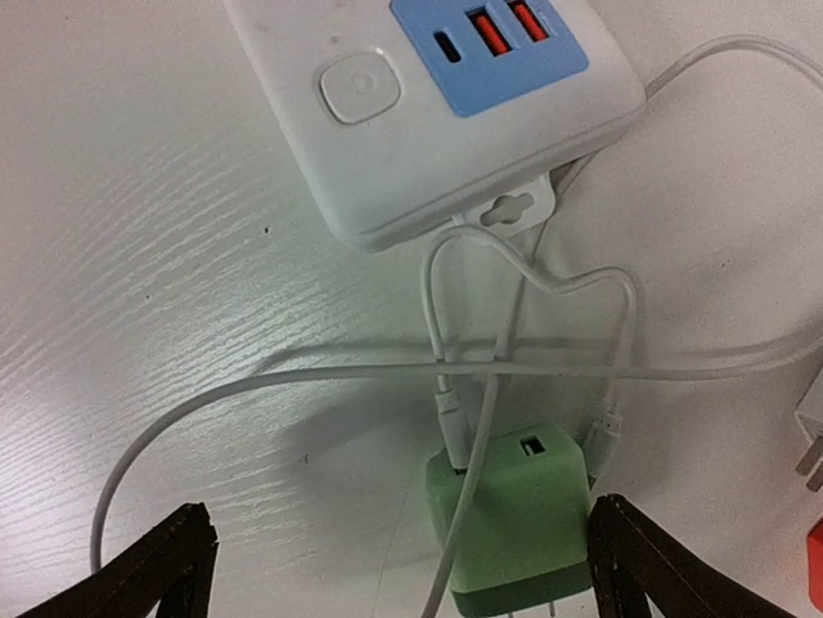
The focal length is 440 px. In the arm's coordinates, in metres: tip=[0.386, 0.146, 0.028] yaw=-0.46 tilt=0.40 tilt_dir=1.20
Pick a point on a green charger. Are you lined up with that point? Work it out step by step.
Green charger: pixel (522, 514)
Where the gripper would land: (403, 480)
Offset right in the image ≈ 0.029 m
Offset up in the image ≈ 0.002 m
Image right, in the arm's axes = (cos(yaw), sin(yaw)) = (cos(-0.46), sin(-0.46)) = (0.896, -0.444)
Image up, in the arm's axes = (-sin(yaw), cos(yaw)) = (0.444, 0.896)
Move = offset right * image right + offset up * image up = 0.029 * (0.896, -0.444) + 0.002 * (0.444, 0.896) = (0.027, -0.011) m
New position = tip + move = (0.386, 0.146) + (0.027, -0.011) = (0.413, 0.135) m
Length of the move = sqrt(0.027^2 + (-0.011)^2) = 0.029 m
Lined up (within 0.02 m)? 0.029 >= 0.02, so no
